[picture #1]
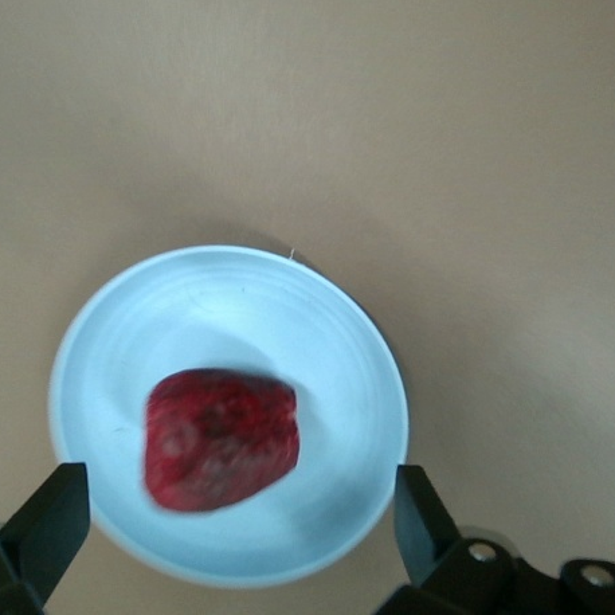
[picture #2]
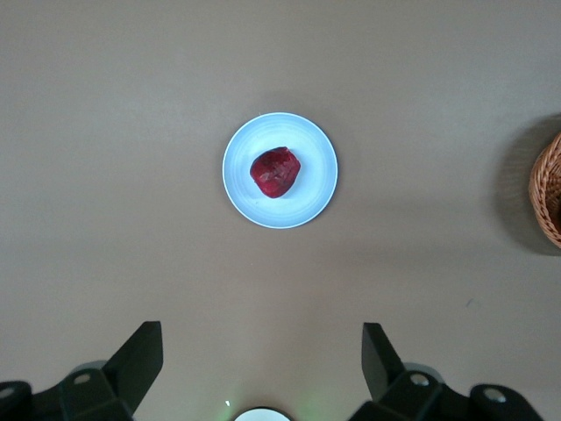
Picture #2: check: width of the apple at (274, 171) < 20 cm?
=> yes
